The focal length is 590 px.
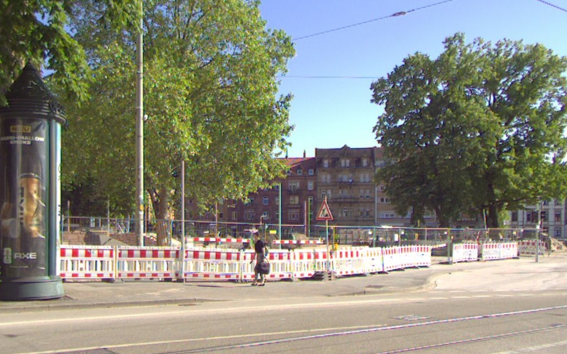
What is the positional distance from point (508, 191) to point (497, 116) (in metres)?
8.46

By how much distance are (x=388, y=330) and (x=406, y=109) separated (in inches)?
2163

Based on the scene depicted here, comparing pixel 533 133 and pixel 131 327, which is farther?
pixel 533 133

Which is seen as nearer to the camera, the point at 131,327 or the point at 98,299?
the point at 131,327

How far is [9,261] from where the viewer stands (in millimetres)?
12337

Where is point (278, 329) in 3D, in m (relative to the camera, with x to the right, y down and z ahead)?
(-0.08, 2.21, 8.86)

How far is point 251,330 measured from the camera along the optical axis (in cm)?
859

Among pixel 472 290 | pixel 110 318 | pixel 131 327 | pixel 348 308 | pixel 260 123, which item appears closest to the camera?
pixel 131 327

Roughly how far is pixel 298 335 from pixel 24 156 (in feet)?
25.4

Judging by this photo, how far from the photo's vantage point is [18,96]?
1259cm

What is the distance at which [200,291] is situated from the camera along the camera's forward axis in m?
14.6

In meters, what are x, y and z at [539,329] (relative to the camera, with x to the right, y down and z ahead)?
(3.80, 2.23, 9.35)

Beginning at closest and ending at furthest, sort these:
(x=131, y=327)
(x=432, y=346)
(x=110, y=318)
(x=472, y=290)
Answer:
(x=432, y=346) → (x=131, y=327) → (x=110, y=318) → (x=472, y=290)

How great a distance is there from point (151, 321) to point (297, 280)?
9583 mm

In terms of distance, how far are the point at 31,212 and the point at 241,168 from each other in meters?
25.3

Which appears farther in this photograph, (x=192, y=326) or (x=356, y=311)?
(x=356, y=311)

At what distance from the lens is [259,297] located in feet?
45.9

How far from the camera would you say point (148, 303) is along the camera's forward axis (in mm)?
12327

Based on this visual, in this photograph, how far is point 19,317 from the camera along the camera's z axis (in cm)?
975

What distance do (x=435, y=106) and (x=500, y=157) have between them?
8.25m

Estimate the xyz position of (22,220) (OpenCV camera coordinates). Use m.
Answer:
(-5.74, 0.90, 12.38)

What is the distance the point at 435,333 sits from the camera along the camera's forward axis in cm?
880

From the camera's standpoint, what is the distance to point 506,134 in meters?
59.3
